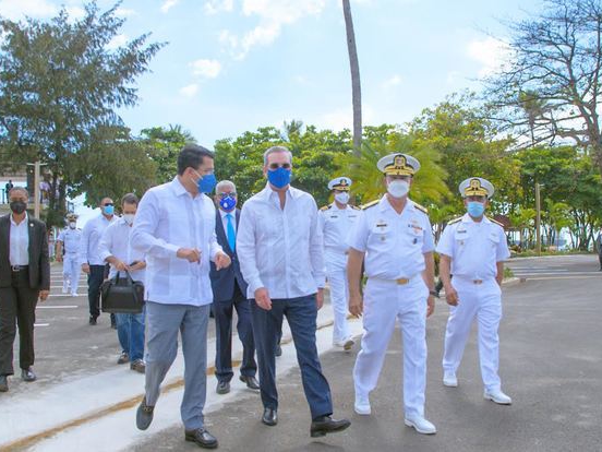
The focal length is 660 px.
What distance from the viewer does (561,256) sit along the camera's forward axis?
41.0 m

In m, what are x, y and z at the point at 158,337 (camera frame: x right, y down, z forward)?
(-0.97, 0.76, 4.50)

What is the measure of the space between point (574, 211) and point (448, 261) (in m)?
53.3

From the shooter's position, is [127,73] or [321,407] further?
[127,73]

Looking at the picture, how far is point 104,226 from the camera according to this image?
1013 cm

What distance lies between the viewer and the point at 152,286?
177 inches

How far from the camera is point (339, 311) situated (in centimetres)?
794

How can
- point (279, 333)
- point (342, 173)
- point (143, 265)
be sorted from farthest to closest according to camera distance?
point (342, 173), point (143, 265), point (279, 333)

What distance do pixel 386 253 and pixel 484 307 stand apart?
1426 mm

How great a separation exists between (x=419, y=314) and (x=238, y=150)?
45000mm

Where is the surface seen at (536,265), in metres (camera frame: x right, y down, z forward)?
(10.19, 1.73, 28.38)

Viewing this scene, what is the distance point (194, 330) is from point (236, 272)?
5.21 feet

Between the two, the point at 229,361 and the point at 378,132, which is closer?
the point at 229,361

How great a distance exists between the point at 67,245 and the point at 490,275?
12.3 metres

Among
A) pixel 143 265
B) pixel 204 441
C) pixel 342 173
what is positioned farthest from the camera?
pixel 342 173

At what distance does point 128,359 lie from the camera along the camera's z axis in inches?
292

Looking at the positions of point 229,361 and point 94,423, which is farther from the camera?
point 229,361

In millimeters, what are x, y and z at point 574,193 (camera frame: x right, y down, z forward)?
(19319, -2275, 46218)

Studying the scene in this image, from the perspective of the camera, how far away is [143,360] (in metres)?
6.87

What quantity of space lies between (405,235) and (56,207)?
38.6 m

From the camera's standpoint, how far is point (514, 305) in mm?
13012

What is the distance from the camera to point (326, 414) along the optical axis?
456cm

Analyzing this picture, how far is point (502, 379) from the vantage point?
21.2 feet
